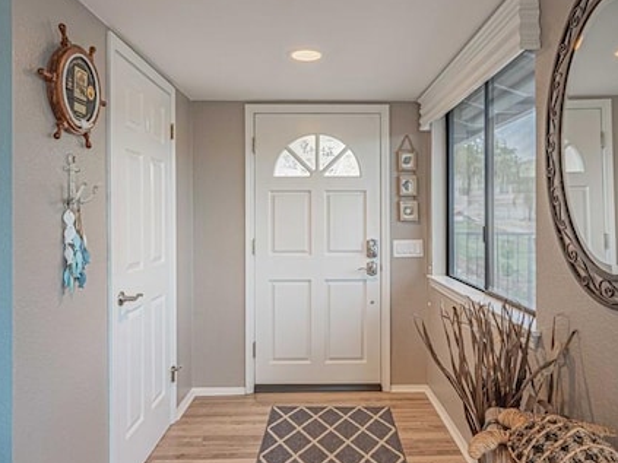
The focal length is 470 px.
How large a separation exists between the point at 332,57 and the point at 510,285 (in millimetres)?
1422

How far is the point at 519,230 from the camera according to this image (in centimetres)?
205

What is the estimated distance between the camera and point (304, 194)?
3.40 m

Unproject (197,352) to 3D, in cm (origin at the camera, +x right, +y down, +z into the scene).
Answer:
(-80, 87, 346)

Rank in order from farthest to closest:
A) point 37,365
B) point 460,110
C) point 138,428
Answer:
point 460,110
point 138,428
point 37,365

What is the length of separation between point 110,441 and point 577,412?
1.84 meters

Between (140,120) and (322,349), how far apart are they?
2005 mm

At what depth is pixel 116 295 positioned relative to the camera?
2.14 metres

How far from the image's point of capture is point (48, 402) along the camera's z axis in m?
1.62

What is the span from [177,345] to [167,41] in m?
1.87

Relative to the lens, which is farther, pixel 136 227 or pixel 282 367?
pixel 282 367

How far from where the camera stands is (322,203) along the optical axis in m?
3.40

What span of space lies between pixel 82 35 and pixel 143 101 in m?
0.66

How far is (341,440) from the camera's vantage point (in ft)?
8.91

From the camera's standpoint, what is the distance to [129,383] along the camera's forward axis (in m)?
2.34

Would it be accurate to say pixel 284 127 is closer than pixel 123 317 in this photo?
No

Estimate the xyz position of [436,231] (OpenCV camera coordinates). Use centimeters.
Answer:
(88, 0, 325)

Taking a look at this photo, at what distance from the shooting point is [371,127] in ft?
11.0

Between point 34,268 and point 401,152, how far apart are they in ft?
8.13

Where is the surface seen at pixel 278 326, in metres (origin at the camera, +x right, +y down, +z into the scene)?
(-0.22, 0.68, 3.47)

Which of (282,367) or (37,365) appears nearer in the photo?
(37,365)

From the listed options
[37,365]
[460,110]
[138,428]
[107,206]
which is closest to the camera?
[37,365]

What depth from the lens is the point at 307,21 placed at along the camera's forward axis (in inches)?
74.8
